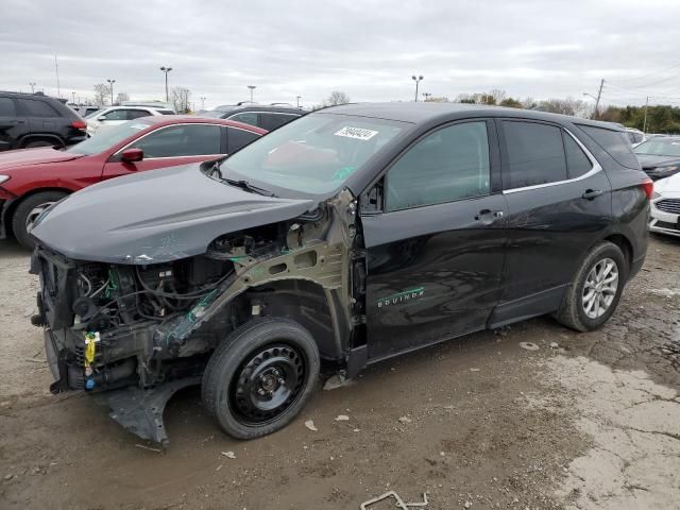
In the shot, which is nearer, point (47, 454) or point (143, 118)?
point (47, 454)

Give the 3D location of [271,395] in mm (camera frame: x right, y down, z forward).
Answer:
(-378, 776, 2971)

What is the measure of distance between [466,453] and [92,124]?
590 inches

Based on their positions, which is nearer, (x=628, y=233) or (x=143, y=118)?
(x=628, y=233)

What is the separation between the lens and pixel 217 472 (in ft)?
8.89

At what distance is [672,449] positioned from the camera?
120 inches

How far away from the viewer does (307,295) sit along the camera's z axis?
305cm

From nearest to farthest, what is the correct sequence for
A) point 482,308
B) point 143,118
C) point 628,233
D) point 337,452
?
1. point 337,452
2. point 482,308
3. point 628,233
4. point 143,118

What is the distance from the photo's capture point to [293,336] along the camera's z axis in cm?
291

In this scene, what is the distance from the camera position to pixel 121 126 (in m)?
6.77

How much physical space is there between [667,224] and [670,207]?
0.25 meters

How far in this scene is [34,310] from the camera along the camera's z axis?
4406 millimetres

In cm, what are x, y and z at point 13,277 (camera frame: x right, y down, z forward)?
(-312, 22, 514)

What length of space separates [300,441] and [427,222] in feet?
4.77

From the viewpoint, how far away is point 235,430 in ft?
9.39

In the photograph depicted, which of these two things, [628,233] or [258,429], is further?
[628,233]

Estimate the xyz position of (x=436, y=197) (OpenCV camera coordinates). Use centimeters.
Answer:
(59, -36, 333)

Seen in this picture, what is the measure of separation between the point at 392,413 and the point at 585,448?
110 cm

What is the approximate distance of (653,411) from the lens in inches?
136

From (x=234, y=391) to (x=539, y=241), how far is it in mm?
2362

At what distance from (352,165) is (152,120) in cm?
426

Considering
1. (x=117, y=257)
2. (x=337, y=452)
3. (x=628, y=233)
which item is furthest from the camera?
(x=628, y=233)

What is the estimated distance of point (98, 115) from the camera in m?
16.9
